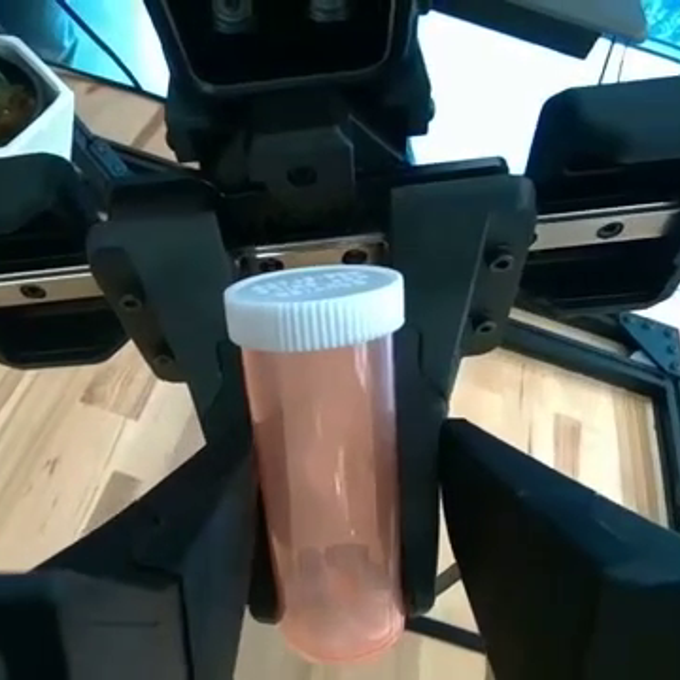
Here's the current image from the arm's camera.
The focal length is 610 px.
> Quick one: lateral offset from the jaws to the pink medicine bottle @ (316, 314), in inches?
left 0.3 inches
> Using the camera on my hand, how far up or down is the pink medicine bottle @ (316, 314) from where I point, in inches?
up 1.2 inches
